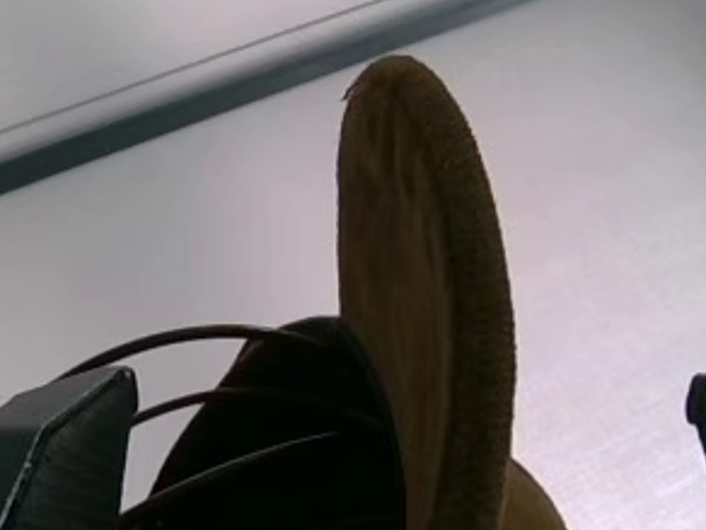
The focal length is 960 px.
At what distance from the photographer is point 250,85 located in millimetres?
937

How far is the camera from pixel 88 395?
0.089 meters

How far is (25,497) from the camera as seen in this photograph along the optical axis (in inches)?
2.69

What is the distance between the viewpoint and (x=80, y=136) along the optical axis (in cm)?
88.6

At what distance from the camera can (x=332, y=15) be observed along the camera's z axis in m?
0.978

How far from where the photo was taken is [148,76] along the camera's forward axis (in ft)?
3.007

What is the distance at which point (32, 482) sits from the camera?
0.070 metres

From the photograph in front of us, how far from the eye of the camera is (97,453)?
0.289ft
